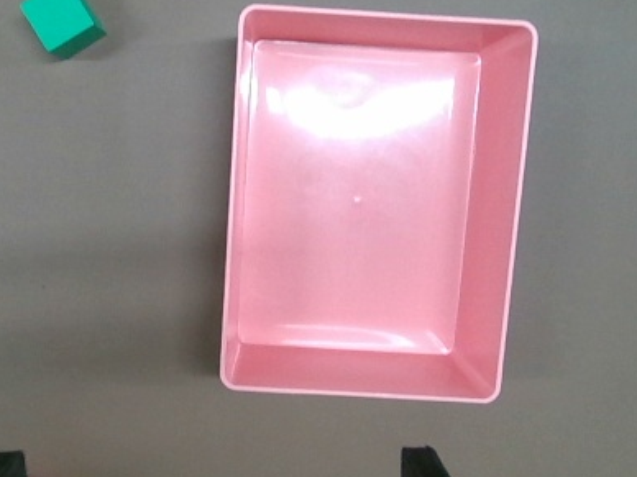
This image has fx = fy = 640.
Input: Distance of the surface at (163,407) from the lens?
Output: 64.6 centimetres
Input: Give the depth of the surface at (13,110) relative to the camera.
Output: 58.7 centimetres
Input: For this image, determine the depth of the surface at (281,415).
Output: 65.8 centimetres
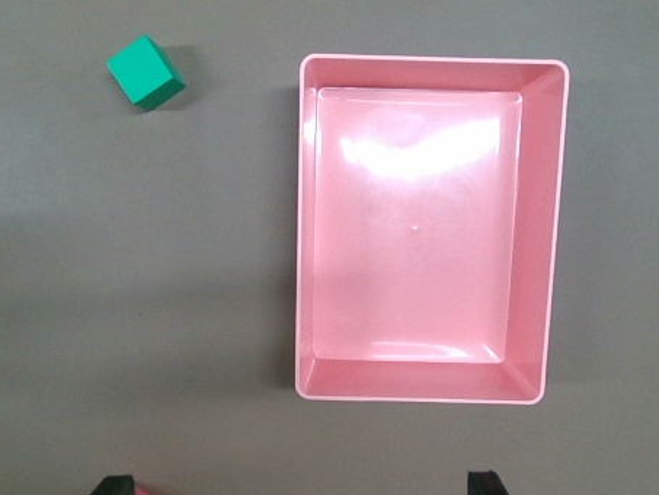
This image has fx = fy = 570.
Input: Distance of the surface at (585,159) from the lens?
Output: 60.8 centimetres
Input: Give the depth of the surface at (367,188) relative to the camera.
Output: 61.9 centimetres
Input: For this image, determine the depth of the surface at (188,386).
Output: 64.9 centimetres
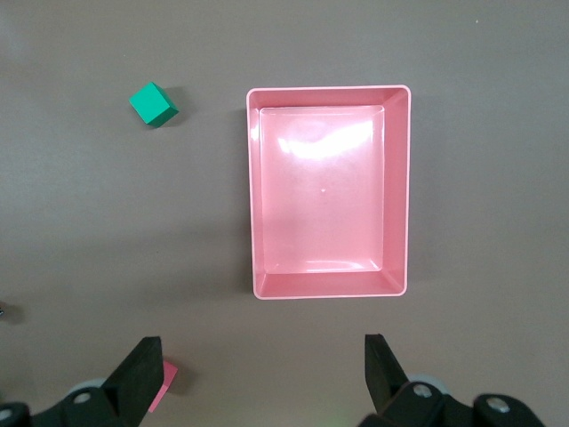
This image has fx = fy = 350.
Input: Distance of the surface at (71,33) from the lens?
Output: 57.9 centimetres
Input: Give the depth of the surface at (230,386) relative to the camera.
Output: 67.7 centimetres
Input: For this image, determine the depth of the surface at (176,106).
Output: 59.8 centimetres
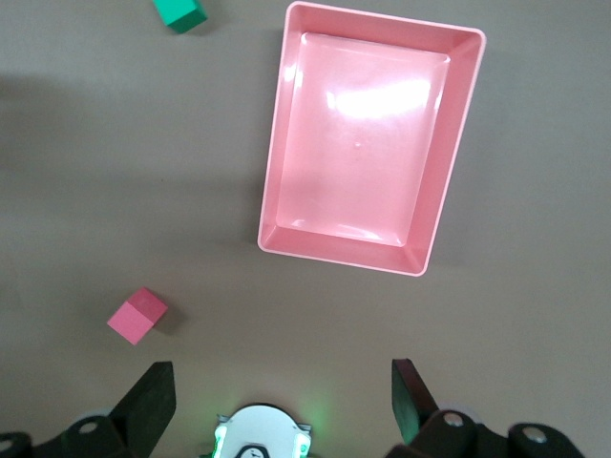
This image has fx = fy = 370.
Input: Distance of the surface at (583,25) from the lens?
Output: 51.0 centimetres
Input: Give the depth of the surface at (466,393) relative to the camera.
Output: 69.1 centimetres
Input: For this image, determine the depth of the surface at (550,42).
Output: 51.8 centimetres
